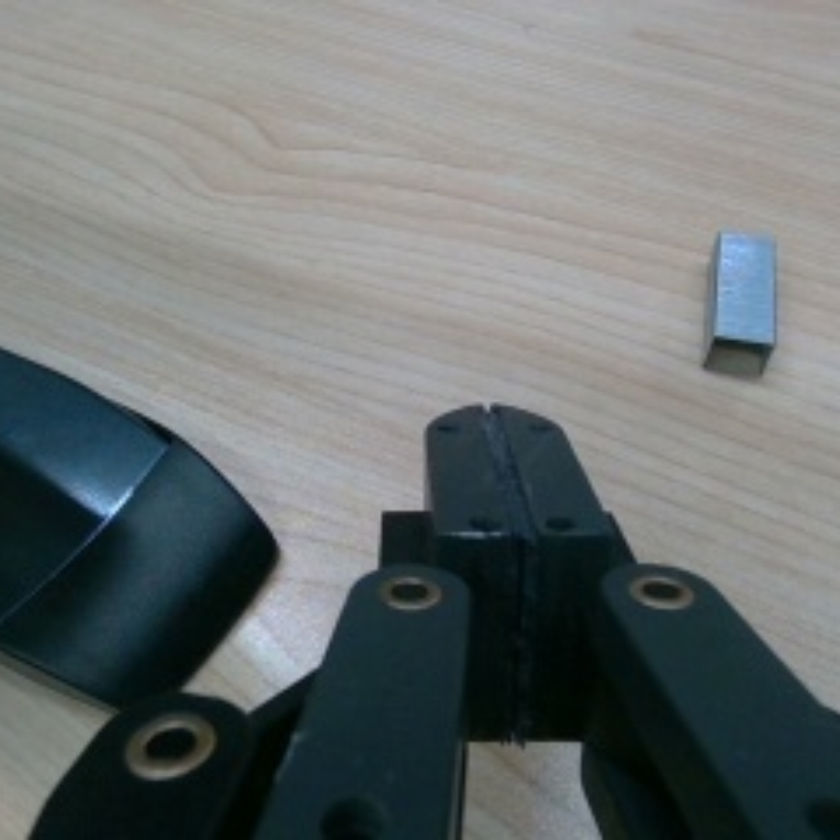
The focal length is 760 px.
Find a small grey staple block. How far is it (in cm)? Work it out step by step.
Position in the image: (740, 278)
Edges: (708, 302), (774, 306)
Apparent size = √((774 − 708)² + (306 − 302)²) = 66 px
True size ≈ 1.4 cm
Depth = focal length × true size ÷ apparent size = 760 × 1.4 ÷ 66 = 16.1 cm
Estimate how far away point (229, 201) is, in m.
0.21
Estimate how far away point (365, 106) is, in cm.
23.8
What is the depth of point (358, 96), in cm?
24.2
